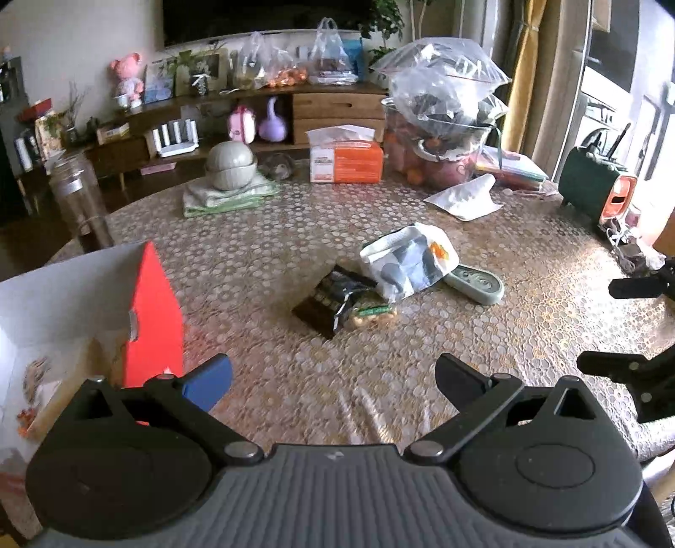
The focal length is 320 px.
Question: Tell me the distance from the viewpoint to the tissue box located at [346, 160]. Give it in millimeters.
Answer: 533 millimeters.

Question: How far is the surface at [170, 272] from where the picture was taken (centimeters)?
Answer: 38.1 centimeters.

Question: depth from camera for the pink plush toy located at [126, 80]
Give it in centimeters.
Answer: 132.1 centimeters.

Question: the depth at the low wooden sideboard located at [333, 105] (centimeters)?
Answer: 148.0 centimeters.

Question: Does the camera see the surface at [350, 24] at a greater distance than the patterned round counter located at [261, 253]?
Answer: Yes.

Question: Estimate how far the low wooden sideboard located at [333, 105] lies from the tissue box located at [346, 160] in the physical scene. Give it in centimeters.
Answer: 118.2 centimeters.

